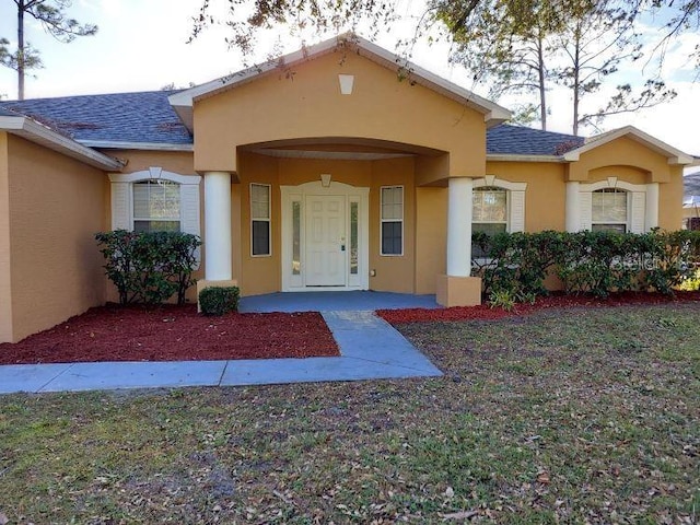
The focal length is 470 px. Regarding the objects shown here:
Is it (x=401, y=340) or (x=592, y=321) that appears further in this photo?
(x=592, y=321)

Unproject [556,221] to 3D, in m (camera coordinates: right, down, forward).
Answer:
(4.70, -0.94, 10.78)

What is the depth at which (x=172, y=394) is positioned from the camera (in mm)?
4473

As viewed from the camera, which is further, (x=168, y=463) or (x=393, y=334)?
(x=393, y=334)

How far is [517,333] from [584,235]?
374 centimetres

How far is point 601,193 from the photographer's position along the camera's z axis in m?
11.1

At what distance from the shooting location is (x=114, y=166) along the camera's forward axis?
8766mm

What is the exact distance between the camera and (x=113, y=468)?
3119 millimetres

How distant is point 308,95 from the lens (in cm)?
772

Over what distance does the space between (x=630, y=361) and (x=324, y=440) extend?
13.2 feet

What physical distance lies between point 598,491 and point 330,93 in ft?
21.9

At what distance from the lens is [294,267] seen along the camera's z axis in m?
10.8

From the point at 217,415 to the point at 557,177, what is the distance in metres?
9.45

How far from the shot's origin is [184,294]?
9.09 metres

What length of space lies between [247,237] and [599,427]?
7.69 m

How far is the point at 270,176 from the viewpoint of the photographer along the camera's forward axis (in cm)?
1034

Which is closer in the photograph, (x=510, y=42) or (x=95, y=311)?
(x=510, y=42)

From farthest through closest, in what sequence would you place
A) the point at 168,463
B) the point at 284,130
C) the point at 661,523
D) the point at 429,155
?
1. the point at 429,155
2. the point at 284,130
3. the point at 168,463
4. the point at 661,523

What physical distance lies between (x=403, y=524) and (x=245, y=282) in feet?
25.8

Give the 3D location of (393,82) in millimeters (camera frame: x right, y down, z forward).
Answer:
(721, -3003, 7891)

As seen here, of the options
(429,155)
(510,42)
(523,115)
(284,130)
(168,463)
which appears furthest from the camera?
(523,115)

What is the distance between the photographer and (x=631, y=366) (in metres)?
5.34

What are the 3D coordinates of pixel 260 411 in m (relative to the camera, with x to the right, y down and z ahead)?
(-0.77, 1.29, 4.09)
